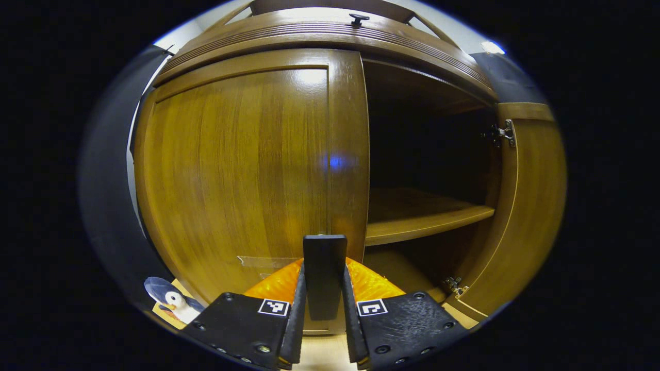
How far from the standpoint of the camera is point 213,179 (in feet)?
0.384

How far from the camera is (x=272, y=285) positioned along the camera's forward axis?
0.087m

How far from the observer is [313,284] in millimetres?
113

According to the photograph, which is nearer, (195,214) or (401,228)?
(195,214)

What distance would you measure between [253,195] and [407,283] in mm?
442

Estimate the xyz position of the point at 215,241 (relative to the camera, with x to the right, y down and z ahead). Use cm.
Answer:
(-11.4, 6.2, 13.0)

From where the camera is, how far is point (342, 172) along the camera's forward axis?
0.123 metres

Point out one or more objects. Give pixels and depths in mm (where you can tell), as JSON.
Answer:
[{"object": "penguin toy", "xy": [172, 301]}, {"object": "wooden shoe cabinet", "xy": [320, 33]}, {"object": "dark upright handle", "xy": [324, 250], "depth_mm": 111}, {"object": "small knob", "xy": [359, 18]}, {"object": "shelf", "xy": [423, 219], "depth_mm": 173}]

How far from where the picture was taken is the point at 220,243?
131mm

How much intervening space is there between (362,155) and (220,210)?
132 mm

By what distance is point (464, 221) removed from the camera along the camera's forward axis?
0.507ft

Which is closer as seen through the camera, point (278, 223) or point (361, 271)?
point (361, 271)

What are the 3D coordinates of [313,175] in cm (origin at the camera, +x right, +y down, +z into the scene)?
(-1.1, -1.1, 12.6)

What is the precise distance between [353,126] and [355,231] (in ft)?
0.315

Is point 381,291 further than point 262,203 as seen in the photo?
No

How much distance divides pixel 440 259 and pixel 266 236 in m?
0.411

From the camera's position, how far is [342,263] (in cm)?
11.1

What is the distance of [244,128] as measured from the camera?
111 millimetres
